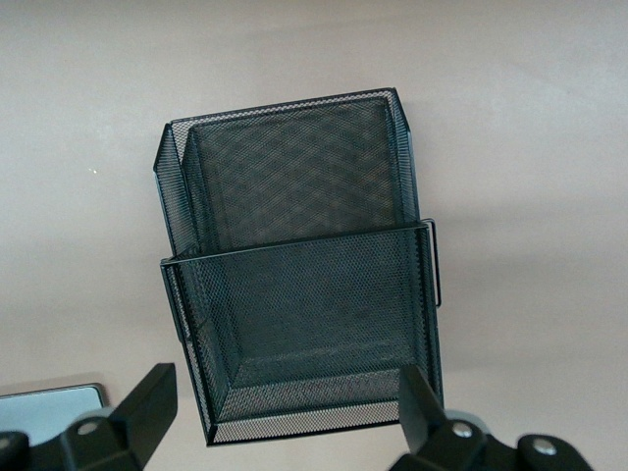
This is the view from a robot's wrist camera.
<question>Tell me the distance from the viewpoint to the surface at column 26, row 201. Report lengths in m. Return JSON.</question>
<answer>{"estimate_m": 0.491}</answer>
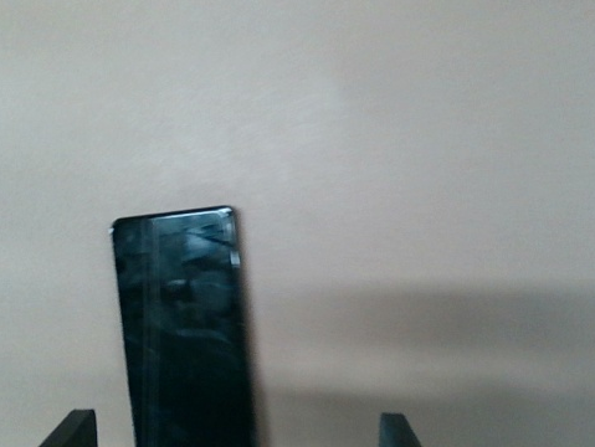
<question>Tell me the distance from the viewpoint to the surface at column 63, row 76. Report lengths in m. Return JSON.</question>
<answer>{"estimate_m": 0.282}</answer>
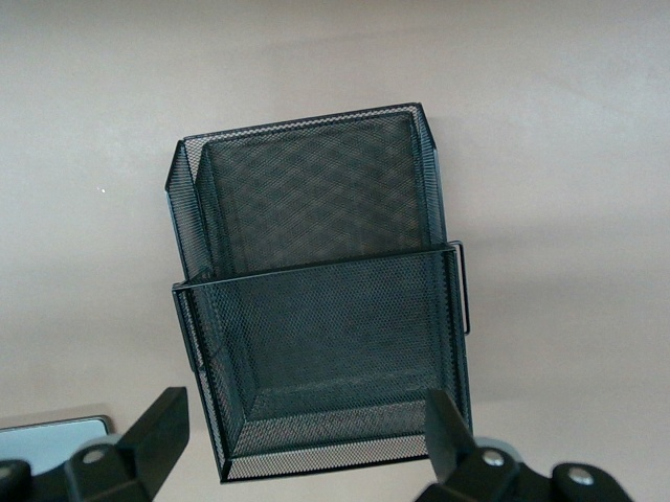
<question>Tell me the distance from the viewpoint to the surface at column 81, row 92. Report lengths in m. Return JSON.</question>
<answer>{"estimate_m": 0.465}</answer>
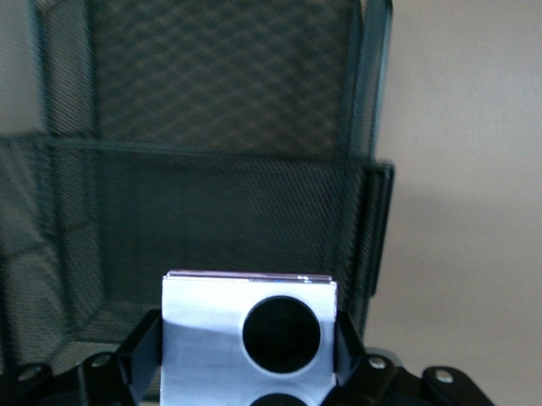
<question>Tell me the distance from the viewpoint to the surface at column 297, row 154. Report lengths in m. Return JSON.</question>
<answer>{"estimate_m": 0.322}</answer>
